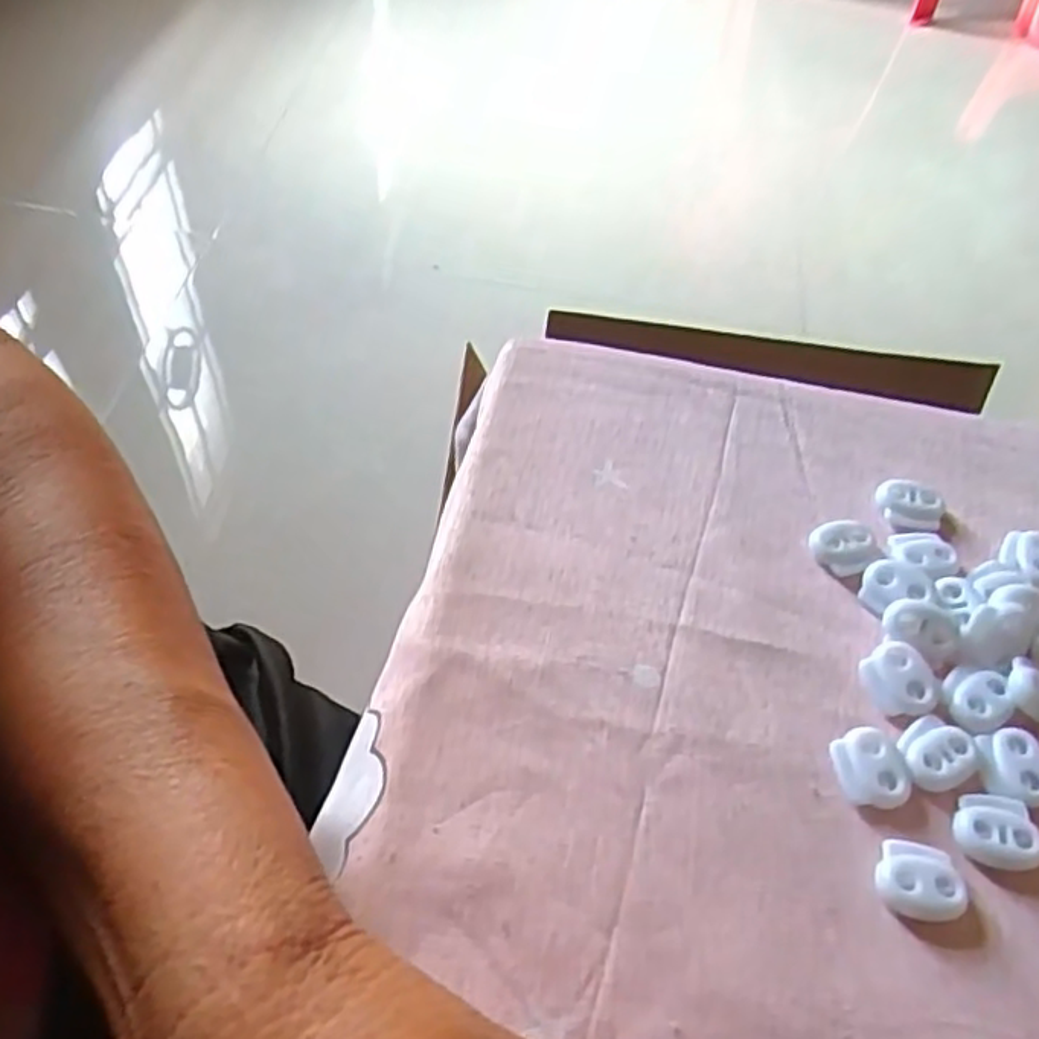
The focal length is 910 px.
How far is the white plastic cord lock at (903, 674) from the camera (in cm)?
26.6
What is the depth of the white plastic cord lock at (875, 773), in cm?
25.0
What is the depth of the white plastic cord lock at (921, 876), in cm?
23.2
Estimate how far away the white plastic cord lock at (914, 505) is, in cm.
30.9
